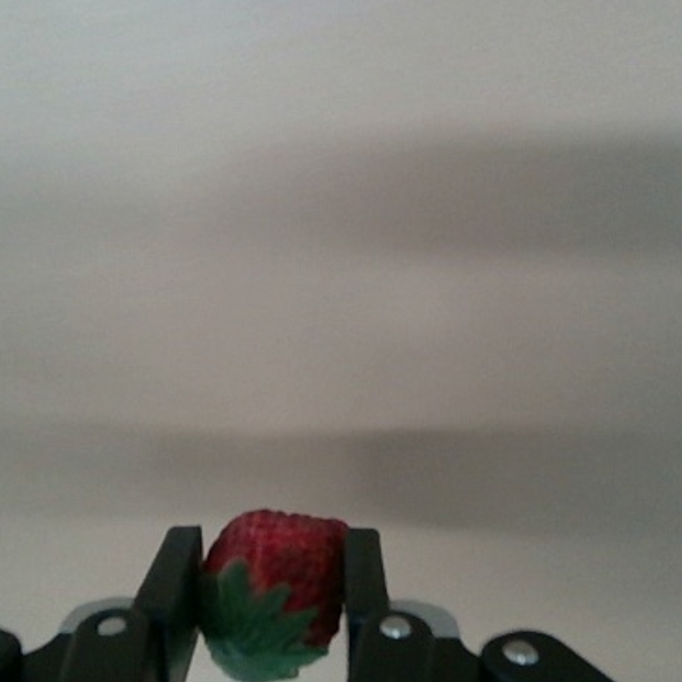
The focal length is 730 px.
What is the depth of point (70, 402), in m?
0.217
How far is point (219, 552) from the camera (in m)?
0.142
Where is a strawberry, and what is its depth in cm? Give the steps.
Position in the image: (271, 583)
Endpoints: (267, 680), (276, 510)
Span in pixels = √((276 - 267)² + (680 - 510)²) = 170 px
Physical span ≈ 3.1 cm
Depth = focal length · physical span / span in pixels = 730 · 3.1 / 170 = 13.3 cm
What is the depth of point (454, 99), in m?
0.181
